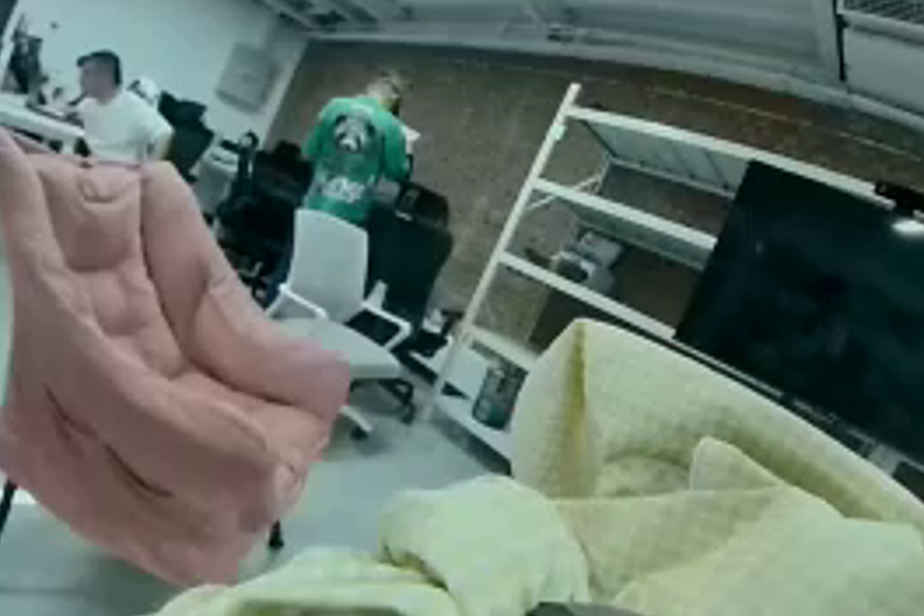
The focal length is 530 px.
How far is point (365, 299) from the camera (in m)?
2.524
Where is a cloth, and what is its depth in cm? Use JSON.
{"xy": [355, 148], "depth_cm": 248.4}
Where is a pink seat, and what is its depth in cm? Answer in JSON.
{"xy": [166, 421], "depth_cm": 67.0}
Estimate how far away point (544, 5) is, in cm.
328.5
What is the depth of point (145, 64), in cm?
419.3
